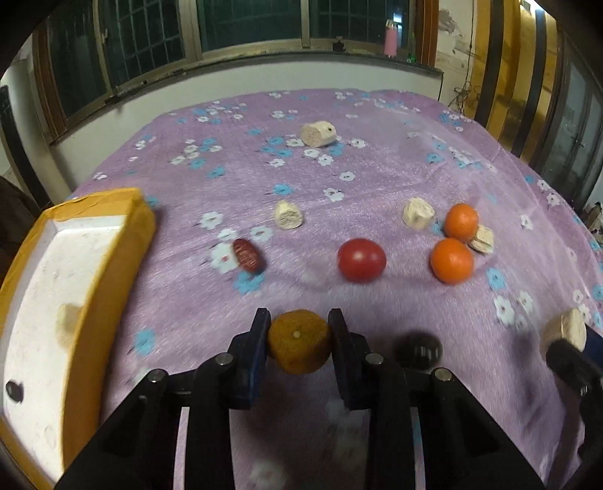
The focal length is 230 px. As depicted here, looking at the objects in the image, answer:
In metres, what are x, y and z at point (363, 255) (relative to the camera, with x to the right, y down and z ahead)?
(0.038, 0.001, 0.135)

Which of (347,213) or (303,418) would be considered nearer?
(303,418)

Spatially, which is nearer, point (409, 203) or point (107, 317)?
point (107, 317)

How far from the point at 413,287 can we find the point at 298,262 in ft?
0.27

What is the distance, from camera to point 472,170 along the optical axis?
0.23 metres

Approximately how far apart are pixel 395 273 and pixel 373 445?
0.13 m

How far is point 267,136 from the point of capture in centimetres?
30.4

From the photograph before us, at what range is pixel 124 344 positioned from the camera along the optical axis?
0.12m

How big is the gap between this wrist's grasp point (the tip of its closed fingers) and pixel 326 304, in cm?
2.1

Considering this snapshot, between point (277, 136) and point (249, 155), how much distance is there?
0.06 metres

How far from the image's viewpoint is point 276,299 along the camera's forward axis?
0.14m

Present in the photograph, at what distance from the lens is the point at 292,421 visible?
0.321ft

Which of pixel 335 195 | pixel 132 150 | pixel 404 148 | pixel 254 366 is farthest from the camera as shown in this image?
pixel 132 150

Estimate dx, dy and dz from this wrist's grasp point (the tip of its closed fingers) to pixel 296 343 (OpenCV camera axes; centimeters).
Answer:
(-0.1, 0.2, -3.9)

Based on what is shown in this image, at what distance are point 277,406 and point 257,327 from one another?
0.161 ft

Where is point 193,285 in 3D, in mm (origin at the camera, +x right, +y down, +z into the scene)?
(-76, 22, 153)

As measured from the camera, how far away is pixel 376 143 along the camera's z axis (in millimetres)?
278

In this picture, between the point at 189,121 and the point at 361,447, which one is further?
the point at 189,121

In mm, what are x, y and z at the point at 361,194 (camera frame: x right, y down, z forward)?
(58, -57, 208)

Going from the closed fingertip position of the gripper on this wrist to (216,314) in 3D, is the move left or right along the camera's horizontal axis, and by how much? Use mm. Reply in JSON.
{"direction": "left", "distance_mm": 53}

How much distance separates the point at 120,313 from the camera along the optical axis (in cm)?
13.2

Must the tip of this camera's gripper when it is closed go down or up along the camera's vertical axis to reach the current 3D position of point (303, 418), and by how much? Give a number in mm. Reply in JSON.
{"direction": "down", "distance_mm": 50}

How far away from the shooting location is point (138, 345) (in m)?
0.12

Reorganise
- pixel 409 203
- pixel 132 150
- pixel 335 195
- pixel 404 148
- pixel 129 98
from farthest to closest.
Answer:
1. pixel 129 98
2. pixel 132 150
3. pixel 404 148
4. pixel 335 195
5. pixel 409 203

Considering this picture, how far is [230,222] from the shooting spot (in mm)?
190

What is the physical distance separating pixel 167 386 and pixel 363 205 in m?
0.19

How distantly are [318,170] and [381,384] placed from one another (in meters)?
0.22
